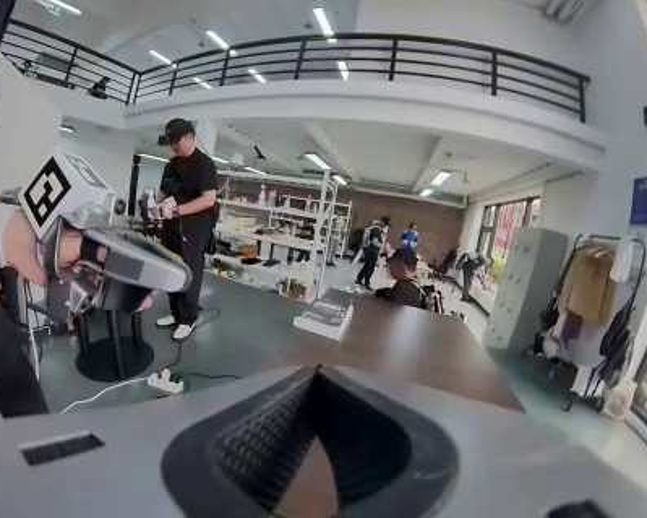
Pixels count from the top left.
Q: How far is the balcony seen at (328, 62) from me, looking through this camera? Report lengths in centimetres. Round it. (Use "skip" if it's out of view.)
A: Roughly 286 centimeters.
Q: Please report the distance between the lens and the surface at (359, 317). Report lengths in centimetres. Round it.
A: Roughly 112 centimeters.
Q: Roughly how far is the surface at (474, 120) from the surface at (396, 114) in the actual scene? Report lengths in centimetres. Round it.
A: Roughly 89 centimeters.
